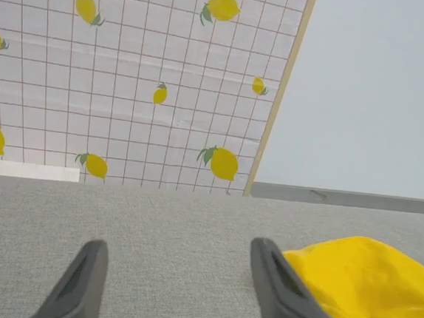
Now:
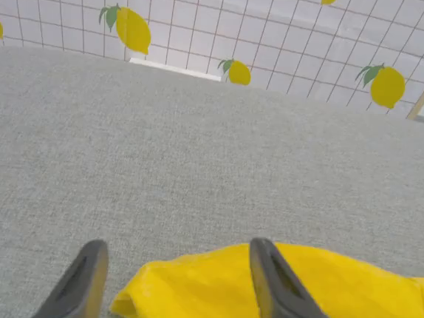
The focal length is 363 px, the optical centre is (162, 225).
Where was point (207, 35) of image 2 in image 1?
[59, 134]
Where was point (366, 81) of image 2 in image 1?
[206, 161]
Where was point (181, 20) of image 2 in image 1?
[32, 123]
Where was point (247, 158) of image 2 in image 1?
[53, 253]
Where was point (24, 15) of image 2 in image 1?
out of view
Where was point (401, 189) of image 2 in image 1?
[195, 259]
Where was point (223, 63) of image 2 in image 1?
[79, 157]
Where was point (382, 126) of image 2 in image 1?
[188, 204]
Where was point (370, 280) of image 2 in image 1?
moved
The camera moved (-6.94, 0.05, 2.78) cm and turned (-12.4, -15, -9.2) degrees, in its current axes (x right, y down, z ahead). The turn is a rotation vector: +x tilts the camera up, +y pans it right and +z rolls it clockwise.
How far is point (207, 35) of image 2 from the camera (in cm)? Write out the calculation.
Match in image 1: (59, 134)
Lens distortion: small
Without the rotation = (59, 134) rotated by (12.4, 15, 9.2) degrees = (175, 40)
Shift in x = 175 - 207 = -32 px
Pixels from centre = 175 - 162 = 13 px
Depth = (focal length · move right - pixels from centre · move ahead) / shift = (363 · (-6.94) - 13 · 2.78) / (-32) = (-2519.22 - 36.14) / (-32) = -2555.36 / (-32) = 79.9 cm
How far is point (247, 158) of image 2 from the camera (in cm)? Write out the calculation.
Match in image 1: (53, 253)
Lens distortion: small
Without the rotation = (53, 253) rotated by (12.4, 15, 9.2) degrees = (154, 165)
Shift in x = 154 - 247 = -93 px
Pixels from centre = 154 - 162 = -8 px
Depth = (focal length · move right - pixels from centre · move ahead) / shift = (363 · (-6.94) - (-8) · 2.78) / (-93) = (-2519.22 - (-22.24)) / (-93) = -2496.98 / (-93) = 26.8 cm
